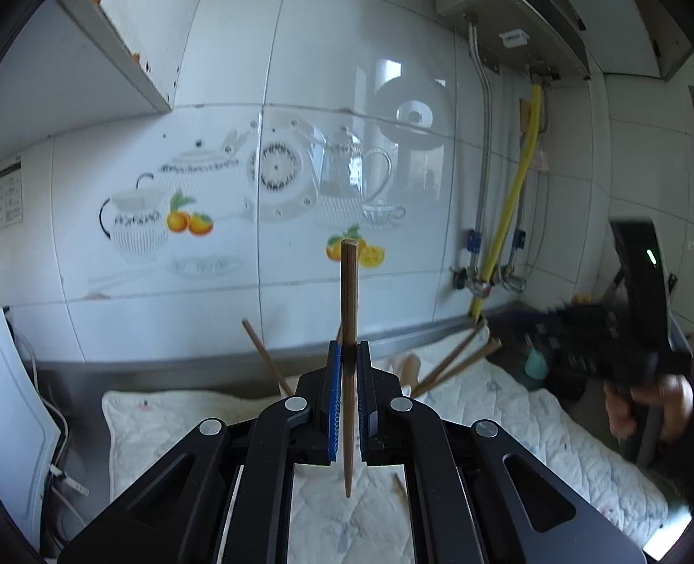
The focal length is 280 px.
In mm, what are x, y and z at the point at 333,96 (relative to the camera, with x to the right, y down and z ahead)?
(-20, -261, 328)

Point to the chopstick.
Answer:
[349, 348]

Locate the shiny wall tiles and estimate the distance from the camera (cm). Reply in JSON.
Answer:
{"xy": [303, 78], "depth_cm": 30.3}

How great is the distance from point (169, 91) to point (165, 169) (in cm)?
10.3

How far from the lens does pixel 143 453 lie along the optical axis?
275 millimetres

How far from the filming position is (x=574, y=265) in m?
0.500

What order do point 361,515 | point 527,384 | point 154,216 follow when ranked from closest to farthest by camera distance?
1. point 361,515
2. point 154,216
3. point 527,384

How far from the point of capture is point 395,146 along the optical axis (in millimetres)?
391

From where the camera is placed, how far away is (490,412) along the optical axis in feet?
1.414

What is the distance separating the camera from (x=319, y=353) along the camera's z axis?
1.425 ft

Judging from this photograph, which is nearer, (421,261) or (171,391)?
(171,391)

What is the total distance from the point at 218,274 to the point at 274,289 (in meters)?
0.084

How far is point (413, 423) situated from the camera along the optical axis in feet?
0.216

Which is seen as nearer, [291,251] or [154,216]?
[154,216]

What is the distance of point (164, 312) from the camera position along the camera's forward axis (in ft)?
1.095

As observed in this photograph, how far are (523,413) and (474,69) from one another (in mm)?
687

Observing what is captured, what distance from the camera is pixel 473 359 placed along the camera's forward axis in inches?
12.04

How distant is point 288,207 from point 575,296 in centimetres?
66.7

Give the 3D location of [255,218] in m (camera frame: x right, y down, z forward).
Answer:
(-0.122, -0.084, 0.348)
